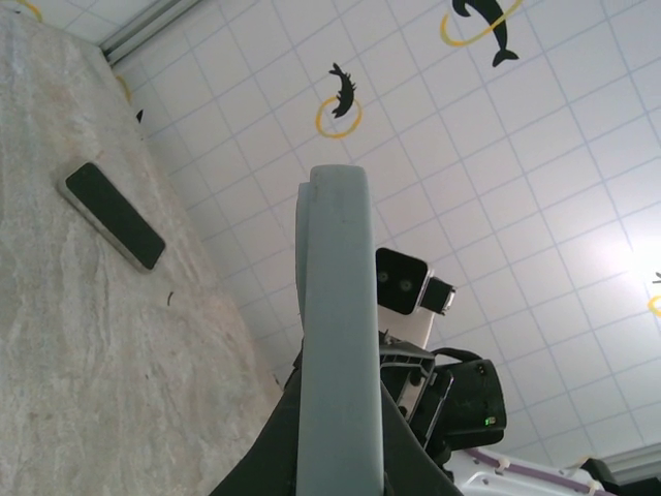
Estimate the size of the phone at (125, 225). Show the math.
True span ≈ 14.3 cm
Endpoints: (72, 173), (158, 258)
Span in the image = √((158 - 72)² + (258 - 173)²) = 121 px
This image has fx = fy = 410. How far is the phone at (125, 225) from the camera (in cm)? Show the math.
Distance from the camera = focal length × true span / span in the image = 410 × 14.3 / 121 = 48.5 cm
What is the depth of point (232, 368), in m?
0.61
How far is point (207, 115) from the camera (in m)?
0.71
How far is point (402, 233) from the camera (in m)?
0.69
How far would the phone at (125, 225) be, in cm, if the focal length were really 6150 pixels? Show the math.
Distance from the camera = focal length × true span / span in the image = 6150 × 14.3 / 121 = 726.8 cm
